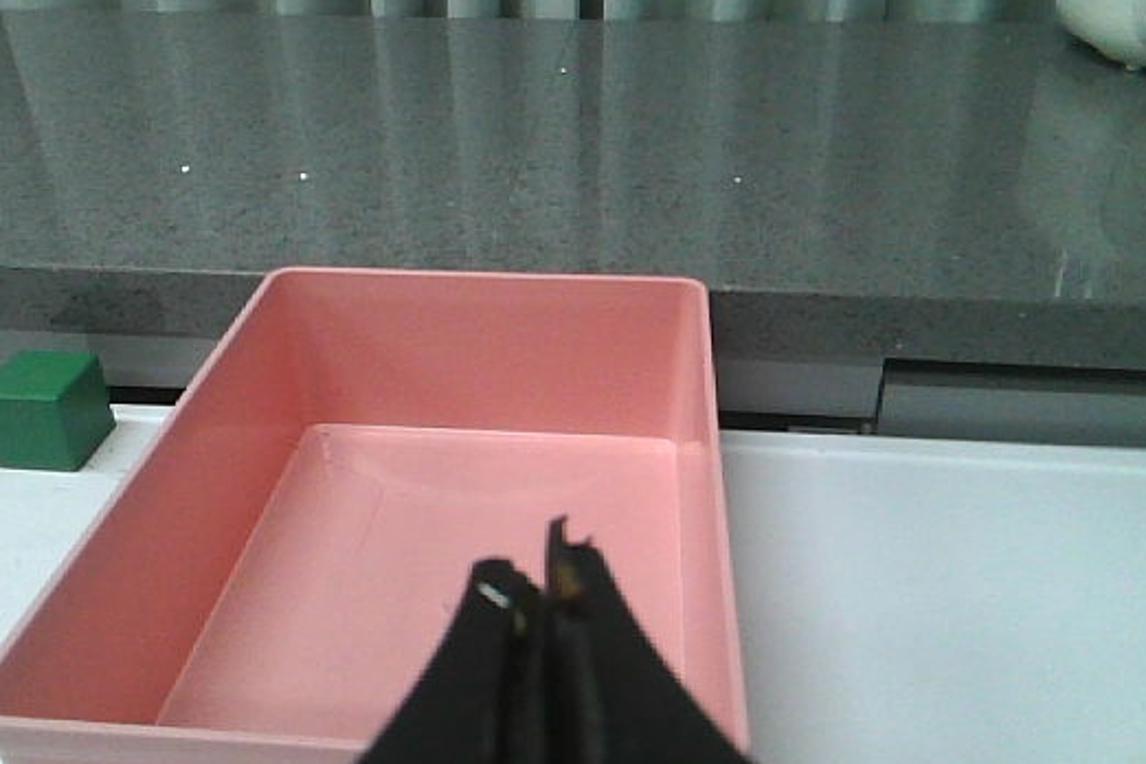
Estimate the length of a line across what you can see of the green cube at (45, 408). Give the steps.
Physical size ≈ 6.6 cm
Endpoints: (45, 352), (45, 468)
Size in pixels = 468 - 352 = 116 px
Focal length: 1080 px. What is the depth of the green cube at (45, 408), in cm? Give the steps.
Depth = focal length × physical size / size in pixels = 1080 × 6.6 / 116 = 61.4 cm
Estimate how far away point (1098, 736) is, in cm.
44.3
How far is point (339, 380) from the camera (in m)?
0.623
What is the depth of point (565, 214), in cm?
68.5
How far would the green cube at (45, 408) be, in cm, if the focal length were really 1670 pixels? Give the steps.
Depth = focal length × physical size / size in pixels = 1670 × 6.6 / 116 = 95.0 cm
